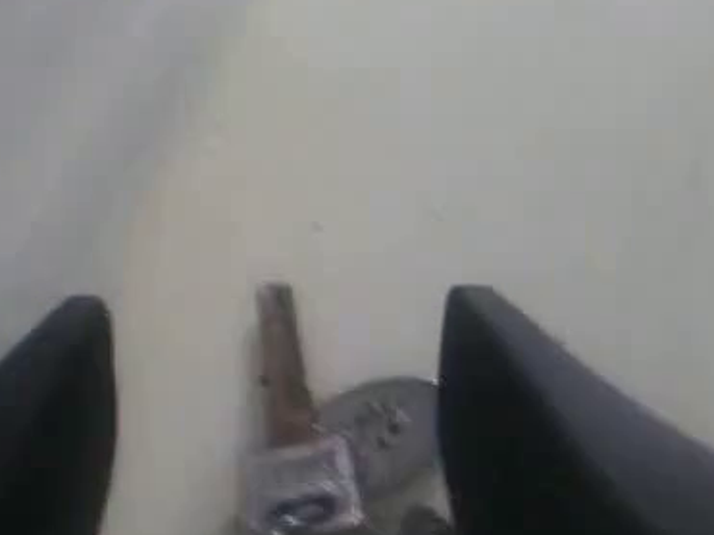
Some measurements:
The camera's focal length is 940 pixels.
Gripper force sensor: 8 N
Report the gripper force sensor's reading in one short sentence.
The gripper force sensor reads 8 N.
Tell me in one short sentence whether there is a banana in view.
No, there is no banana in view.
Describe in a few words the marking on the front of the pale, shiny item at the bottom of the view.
A dark, ring-like mark
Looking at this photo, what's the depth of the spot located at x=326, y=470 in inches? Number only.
8.3
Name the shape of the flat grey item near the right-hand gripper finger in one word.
Round
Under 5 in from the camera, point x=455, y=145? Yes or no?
No.
